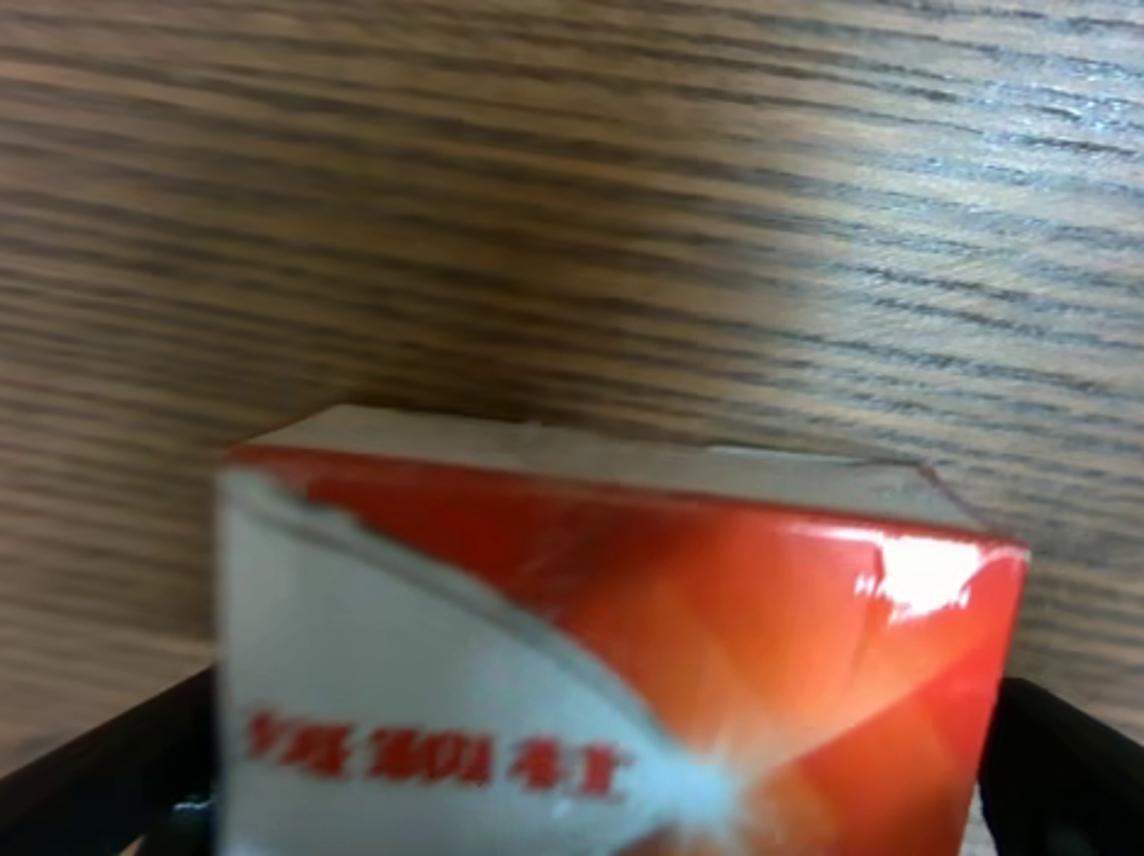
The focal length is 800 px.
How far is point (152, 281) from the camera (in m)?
0.097
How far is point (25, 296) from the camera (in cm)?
9.9
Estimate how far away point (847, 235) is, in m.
0.087
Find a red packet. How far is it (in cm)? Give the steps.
Location: (601, 647)
Edge pixels: (220, 635), (1008, 635)
Span in the image = 1008 - 220 = 788 px
Real span: about 7.0 cm
Depth = focal length * real span / span in the image = 800 * 7.0 / 788 = 7.1 cm
